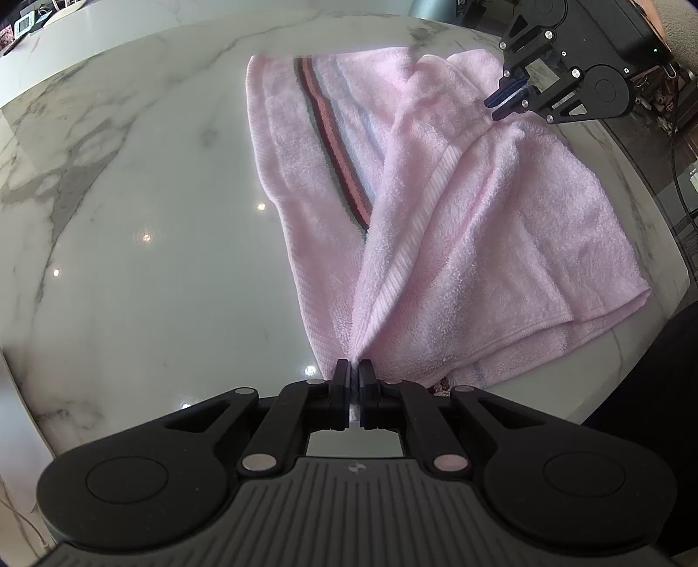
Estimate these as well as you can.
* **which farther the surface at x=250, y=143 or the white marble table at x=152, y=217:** surface at x=250, y=143
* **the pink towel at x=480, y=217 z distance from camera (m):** 0.182
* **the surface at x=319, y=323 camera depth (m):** 0.154
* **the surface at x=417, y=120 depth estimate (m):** 0.204
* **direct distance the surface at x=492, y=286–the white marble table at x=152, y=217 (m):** 0.202
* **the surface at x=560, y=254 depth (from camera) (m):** 0.199
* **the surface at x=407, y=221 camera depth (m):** 0.173
